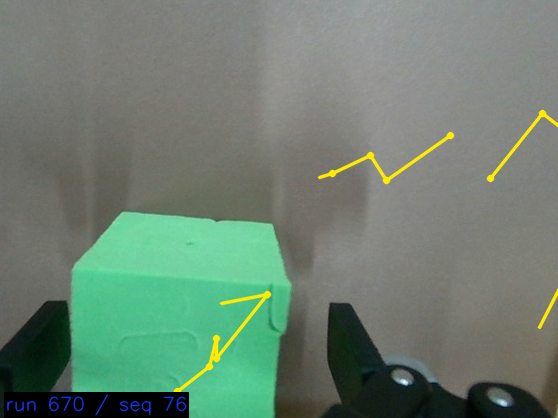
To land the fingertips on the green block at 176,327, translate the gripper 0.003 metres left, 0.020 metres up and 0.042 metres back.
